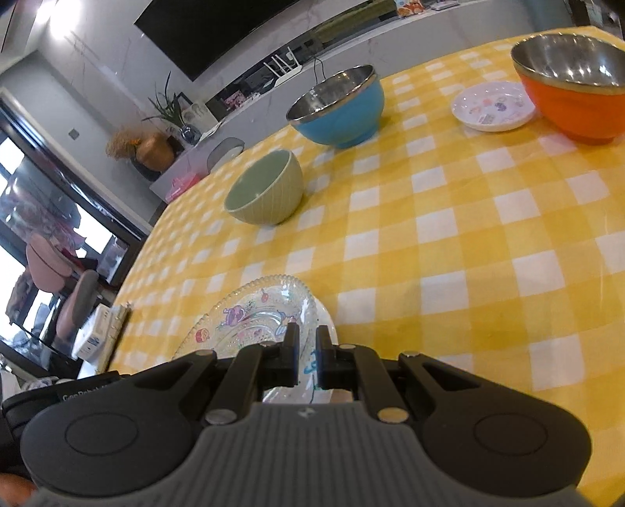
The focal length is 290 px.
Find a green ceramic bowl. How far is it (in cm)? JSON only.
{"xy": [268, 192], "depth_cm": 26.9}
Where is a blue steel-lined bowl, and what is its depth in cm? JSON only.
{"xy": [339, 113], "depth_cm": 27.3}
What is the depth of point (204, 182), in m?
0.644
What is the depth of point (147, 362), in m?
0.328
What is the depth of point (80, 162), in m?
1.834
